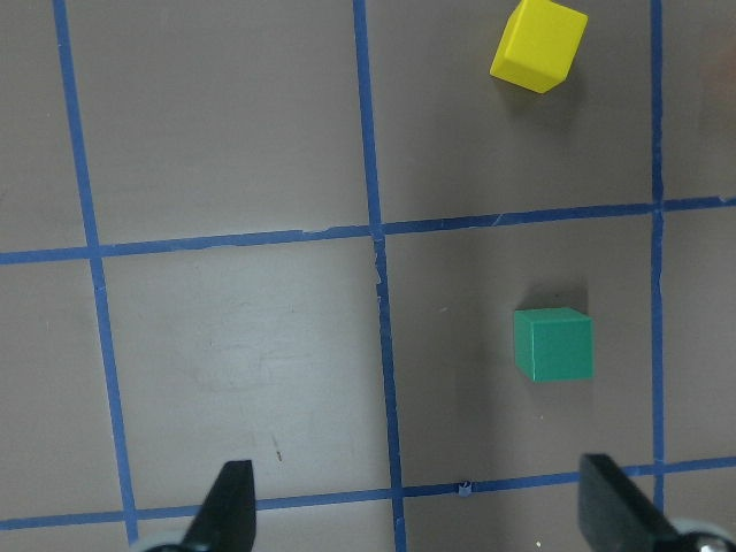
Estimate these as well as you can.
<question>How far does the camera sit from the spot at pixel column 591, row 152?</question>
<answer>45 centimeters.</answer>
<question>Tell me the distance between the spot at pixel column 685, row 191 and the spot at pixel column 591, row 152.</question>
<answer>9 centimeters.</answer>
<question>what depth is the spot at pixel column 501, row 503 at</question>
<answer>49 centimeters.</answer>
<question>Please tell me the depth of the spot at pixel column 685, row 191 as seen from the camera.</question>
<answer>46 centimeters.</answer>
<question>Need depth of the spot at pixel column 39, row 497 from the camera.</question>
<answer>48 centimeters.</answer>
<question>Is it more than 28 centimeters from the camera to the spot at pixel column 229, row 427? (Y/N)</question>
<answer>Y.</answer>
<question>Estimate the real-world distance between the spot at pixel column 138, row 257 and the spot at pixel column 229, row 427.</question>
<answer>17 centimeters.</answer>
